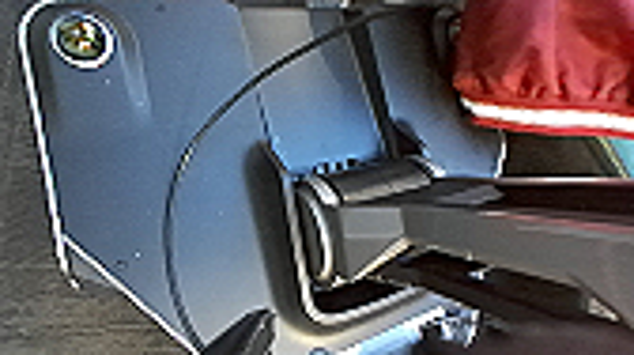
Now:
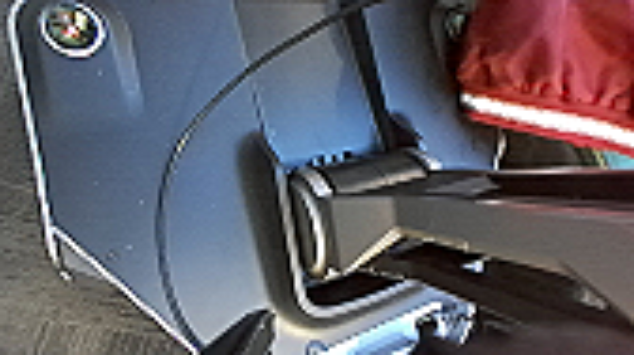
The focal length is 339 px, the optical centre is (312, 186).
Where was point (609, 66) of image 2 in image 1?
[603, 59]
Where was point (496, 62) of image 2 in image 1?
[489, 72]
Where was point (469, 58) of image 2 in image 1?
[463, 69]
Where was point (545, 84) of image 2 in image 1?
[541, 88]
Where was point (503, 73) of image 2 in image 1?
[499, 81]
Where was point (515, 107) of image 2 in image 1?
[514, 110]
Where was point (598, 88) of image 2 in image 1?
[595, 83]
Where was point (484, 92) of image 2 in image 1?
[482, 99]
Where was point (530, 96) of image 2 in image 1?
[527, 99]
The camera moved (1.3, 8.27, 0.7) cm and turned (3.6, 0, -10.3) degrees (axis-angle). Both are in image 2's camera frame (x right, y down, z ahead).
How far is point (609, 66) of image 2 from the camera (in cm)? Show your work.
Match in image 1: (603, 59)
Lens distortion: small
With the camera's turn undone = (603, 59) rotated by (-3.6, 0, 10.3) degrees = (614, 135)
Disparity in y = 135 - 66 = 69 px
Pixels from centre = 135 - 186 = -51 px
Depth = (focal length * move down - pixels from centre * move ahead) / disparity = (339 * 8.27 - (-51) * 0.7) / 69 = (2803.53 - (-35.7)) / 69 = 2839.23 / 69 = 41.1 cm
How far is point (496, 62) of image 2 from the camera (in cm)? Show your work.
Match in image 1: (489, 72)
Lens distortion: small
With the camera's turn undone = (489, 72) rotated by (-3.6, 0, 10.3) degrees = (502, 128)
Disparity in y = 128 - 62 = 66 px
Pixels from centre = 128 - 186 = -58 px
Depth = (focal length * move down - pixels from centre * move ahead) / disparity = (339 * 8.27 - (-58) * 0.7) / 66 = (2803.53 - (-40.6)) / 66 = 2844.13 / 66 = 43.1 cm
